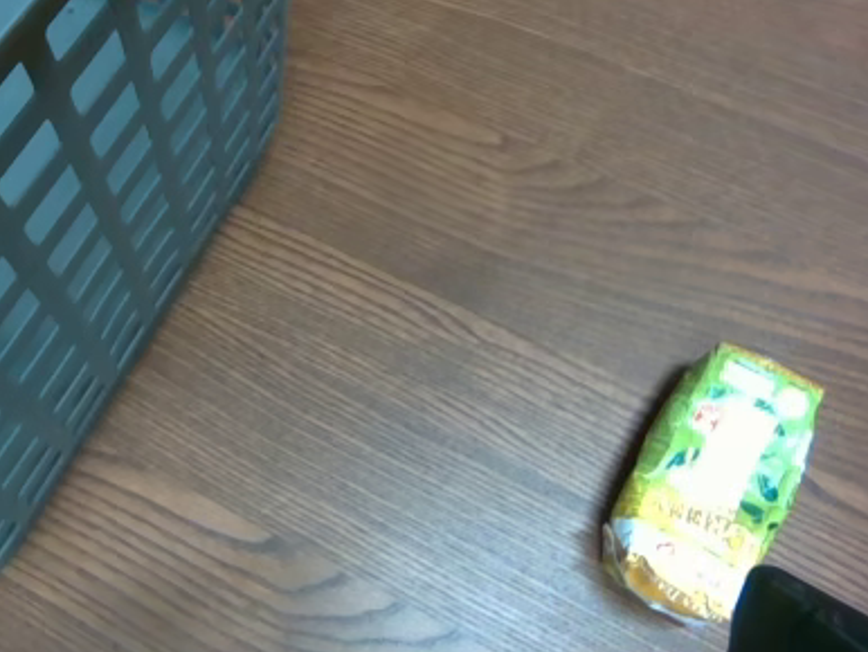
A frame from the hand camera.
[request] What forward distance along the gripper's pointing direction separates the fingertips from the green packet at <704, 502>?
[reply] About 20.9 cm, forward only.
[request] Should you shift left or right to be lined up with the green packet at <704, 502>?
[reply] Right.
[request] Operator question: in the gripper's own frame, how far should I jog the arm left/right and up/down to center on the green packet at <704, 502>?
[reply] Shift 17.6 cm right and 14.5 cm down.
